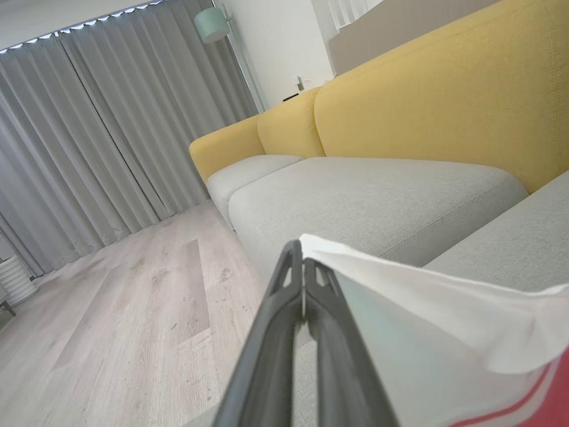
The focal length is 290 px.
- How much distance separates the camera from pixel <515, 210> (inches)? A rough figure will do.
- It's about 17 in away.
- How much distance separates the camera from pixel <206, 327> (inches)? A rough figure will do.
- It's about 43 in away.
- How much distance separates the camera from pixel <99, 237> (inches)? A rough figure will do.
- It's about 124 in away.
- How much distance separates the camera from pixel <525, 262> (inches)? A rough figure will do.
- It's about 12 in away.
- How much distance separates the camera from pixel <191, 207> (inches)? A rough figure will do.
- It's about 131 in away.
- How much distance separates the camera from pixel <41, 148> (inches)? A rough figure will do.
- It's about 113 in away.
